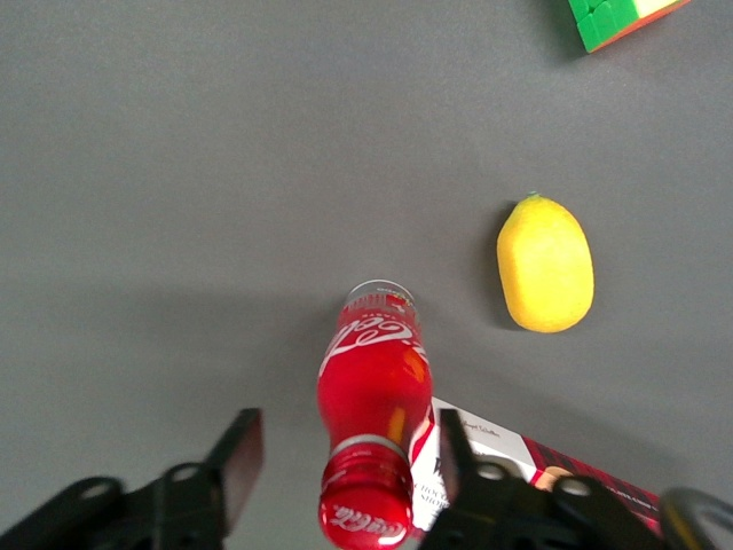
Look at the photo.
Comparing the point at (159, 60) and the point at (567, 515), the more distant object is the point at (159, 60).
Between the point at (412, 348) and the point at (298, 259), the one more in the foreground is the point at (412, 348).
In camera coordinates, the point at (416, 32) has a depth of 266 mm.
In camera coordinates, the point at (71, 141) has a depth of 280 mm.
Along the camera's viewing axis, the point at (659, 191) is 283 mm out.
